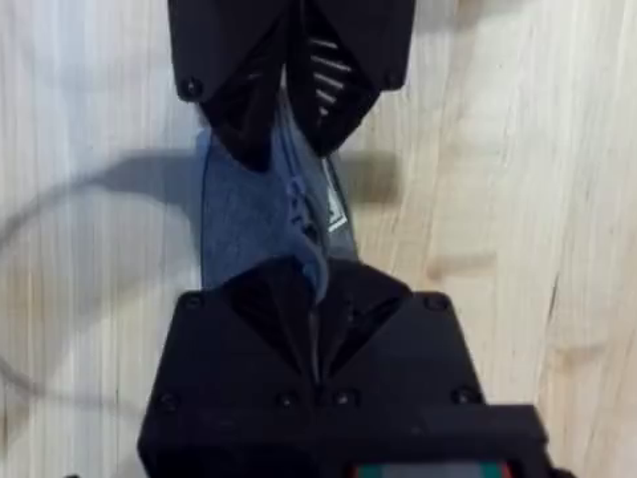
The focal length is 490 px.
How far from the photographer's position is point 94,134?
0.26 metres

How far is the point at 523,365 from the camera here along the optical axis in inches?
12.93

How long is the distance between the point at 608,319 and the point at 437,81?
0.20 m

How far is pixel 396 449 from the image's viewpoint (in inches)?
4.08

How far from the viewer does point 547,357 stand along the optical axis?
13.01 inches

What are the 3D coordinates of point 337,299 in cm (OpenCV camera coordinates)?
(0.7, 2.2, 17.7)

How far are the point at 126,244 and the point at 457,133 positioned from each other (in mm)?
202

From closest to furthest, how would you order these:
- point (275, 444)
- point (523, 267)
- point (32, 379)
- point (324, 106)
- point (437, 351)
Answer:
1. point (275, 444)
2. point (437, 351)
3. point (324, 106)
4. point (32, 379)
5. point (523, 267)

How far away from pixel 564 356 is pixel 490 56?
0.669 ft

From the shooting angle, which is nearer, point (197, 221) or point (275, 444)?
point (275, 444)

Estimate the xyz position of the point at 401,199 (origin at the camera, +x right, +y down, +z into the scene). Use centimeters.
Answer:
(5.0, -2.4, 29.2)

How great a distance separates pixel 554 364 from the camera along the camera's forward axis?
1.090ft

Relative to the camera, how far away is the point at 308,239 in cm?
19.2

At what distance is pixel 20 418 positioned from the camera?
10.93 inches

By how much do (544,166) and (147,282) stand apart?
0.25 m

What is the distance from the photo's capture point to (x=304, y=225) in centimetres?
19.3

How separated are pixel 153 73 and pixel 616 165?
0.941 ft

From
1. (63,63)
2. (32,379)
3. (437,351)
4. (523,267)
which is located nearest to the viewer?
(437,351)

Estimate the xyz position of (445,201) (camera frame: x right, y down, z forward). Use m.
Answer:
(0.077, -0.023, 0.297)

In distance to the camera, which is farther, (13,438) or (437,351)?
(13,438)

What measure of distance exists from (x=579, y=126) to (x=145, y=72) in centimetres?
25.9

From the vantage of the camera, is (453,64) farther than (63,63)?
Yes

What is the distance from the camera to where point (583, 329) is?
0.33 metres
